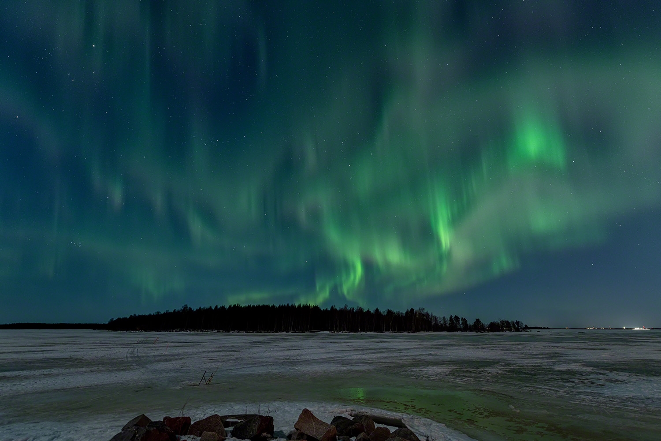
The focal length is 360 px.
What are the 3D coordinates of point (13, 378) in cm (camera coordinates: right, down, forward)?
(-1622, 809, 1842)

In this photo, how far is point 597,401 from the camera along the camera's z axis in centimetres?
1394

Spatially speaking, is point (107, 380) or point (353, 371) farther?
point (353, 371)

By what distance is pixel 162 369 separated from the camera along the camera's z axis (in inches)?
875

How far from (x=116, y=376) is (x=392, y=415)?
15670 mm

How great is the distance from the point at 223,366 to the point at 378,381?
10984 millimetres

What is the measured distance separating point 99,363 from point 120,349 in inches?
540

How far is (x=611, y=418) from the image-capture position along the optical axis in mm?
11555

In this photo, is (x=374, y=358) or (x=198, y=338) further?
(x=198, y=338)

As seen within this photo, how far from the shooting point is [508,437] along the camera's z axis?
9664mm

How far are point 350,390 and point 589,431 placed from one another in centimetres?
855

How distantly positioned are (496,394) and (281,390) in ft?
29.7

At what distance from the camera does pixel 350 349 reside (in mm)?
40875

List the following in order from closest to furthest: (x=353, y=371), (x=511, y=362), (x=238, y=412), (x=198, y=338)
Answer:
(x=238, y=412) < (x=353, y=371) < (x=511, y=362) < (x=198, y=338)

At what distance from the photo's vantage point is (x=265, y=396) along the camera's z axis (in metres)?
14.3

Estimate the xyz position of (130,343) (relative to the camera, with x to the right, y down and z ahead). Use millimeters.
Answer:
(-27606, 17014, 49688)

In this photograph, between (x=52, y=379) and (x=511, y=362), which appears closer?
(x=52, y=379)

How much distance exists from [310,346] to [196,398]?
32432 mm

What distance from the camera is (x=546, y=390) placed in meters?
16.0

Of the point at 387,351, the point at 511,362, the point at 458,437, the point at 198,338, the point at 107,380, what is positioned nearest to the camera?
the point at 458,437

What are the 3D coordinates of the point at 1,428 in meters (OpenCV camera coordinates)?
(-9.17, 5.79, 10.02)

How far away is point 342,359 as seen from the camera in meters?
28.9

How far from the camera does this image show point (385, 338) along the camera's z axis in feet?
253
